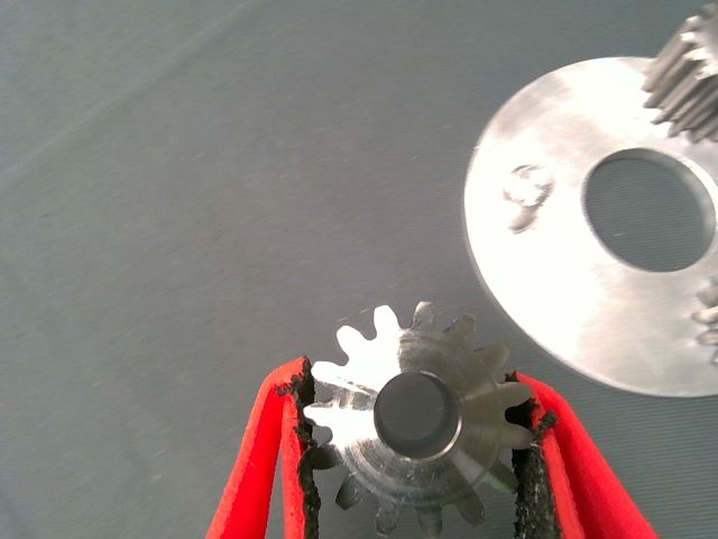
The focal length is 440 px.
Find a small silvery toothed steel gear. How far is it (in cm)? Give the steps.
Position in the image: (427, 465)
Endpoints: (318, 425), (504, 416)
Apparent size = √((504 - 318)² + (425 - 416)²) = 186 px
True size ≈ 3.2 cm
Depth = focal length × true size / apparent size = 440 × 3.2 / 186 = 7.6 cm
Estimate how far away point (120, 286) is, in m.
0.167
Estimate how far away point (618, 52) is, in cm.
18.8
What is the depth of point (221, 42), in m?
0.195
